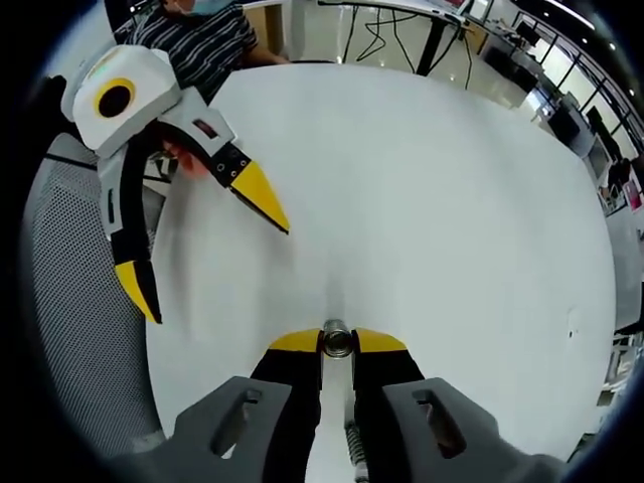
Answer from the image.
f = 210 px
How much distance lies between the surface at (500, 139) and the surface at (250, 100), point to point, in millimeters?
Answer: 417
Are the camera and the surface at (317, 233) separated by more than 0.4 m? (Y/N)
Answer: N
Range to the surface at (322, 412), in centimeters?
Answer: 13.2
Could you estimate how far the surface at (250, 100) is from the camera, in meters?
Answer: 0.247
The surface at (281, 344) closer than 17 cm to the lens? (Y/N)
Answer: Y
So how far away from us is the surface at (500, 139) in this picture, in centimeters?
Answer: 25.5
